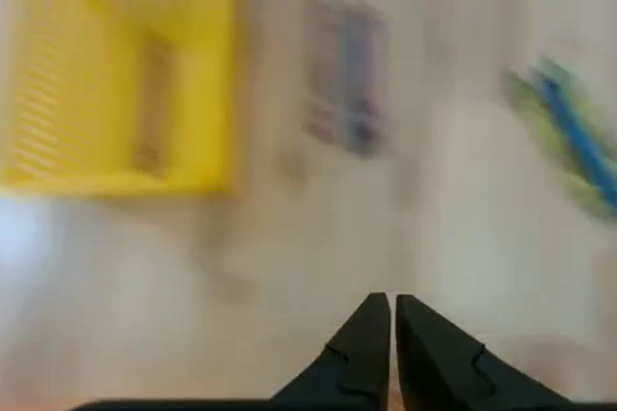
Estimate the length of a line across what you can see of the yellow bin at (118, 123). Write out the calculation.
True size ~ 11.5 cm
Opposite edges: (1, 97), (234, 97)
Apparent size = 234 - 1 = 233 px
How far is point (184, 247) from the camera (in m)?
0.247
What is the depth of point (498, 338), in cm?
22.0
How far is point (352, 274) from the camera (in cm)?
23.4
